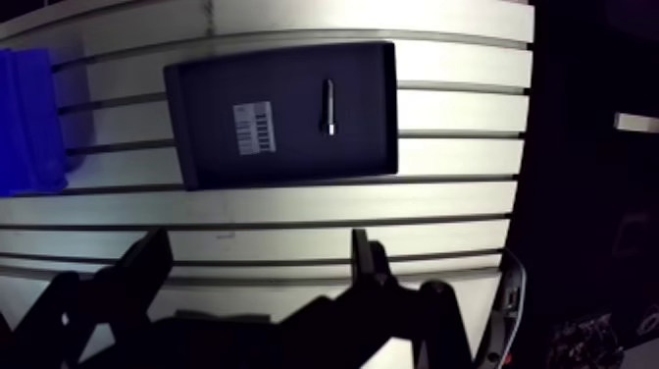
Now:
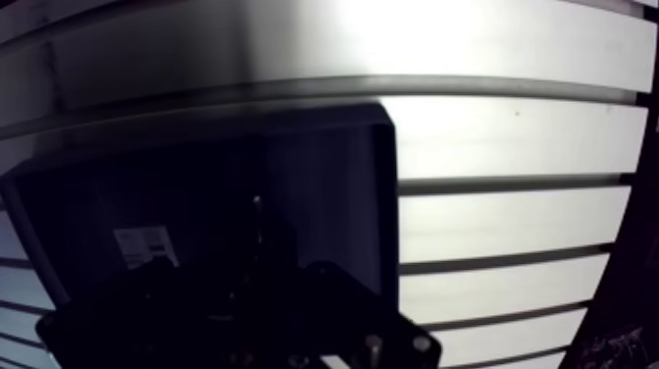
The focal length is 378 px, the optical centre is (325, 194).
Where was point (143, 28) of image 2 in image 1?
out of view
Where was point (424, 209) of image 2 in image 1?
[410, 98]
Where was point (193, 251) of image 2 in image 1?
[285, 118]
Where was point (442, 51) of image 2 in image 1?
[417, 19]
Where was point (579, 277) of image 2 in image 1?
[508, 154]
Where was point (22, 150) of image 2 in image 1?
[171, 59]
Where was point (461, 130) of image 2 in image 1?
[427, 57]
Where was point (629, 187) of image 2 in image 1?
[530, 97]
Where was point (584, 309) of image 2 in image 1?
[518, 183]
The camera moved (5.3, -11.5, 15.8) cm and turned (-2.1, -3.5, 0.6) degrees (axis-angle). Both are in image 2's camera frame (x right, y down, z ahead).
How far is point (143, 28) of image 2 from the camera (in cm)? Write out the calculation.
In image 1: out of view, so can't triangulate
Depth by eye ≈ 14.6 cm
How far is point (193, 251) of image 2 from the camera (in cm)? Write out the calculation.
In image 1: (285, 118)
Lens distortion: too large to triangulate
Depth by eye ≈ 19.1 cm
